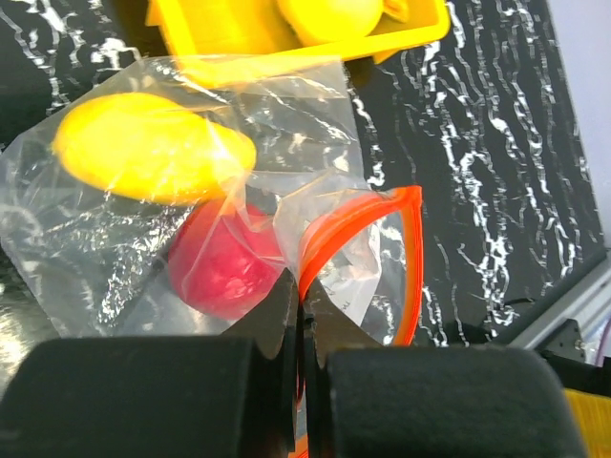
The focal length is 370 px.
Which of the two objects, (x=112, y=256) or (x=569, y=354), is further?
(x=569, y=354)

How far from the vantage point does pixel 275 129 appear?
0.306 metres

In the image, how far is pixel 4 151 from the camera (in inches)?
8.95

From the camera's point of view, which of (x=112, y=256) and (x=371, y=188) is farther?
(x=371, y=188)

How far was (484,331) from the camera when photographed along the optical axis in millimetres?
433

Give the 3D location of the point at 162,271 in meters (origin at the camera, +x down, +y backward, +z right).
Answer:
(0.027, -0.261, -0.101)

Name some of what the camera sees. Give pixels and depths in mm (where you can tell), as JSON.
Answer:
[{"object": "clear zip-top bag", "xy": [115, 219]}, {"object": "yellow fruit", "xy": [148, 148], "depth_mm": 226}, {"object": "red fruit", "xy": [224, 263], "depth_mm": 222}]

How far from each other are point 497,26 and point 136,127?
461 mm

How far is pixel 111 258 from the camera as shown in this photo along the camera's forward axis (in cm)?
25.3

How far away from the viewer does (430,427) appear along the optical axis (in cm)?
3.1

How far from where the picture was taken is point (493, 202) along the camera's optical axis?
44.7 cm

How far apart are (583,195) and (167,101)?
587mm

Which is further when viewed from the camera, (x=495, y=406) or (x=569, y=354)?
(x=569, y=354)

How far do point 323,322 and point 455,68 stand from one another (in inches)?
16.70

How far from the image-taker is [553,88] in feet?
1.694

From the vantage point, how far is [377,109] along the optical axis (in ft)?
1.202

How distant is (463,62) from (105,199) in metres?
0.405

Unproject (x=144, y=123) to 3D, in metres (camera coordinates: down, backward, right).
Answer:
(-0.066, -0.225, -0.099)
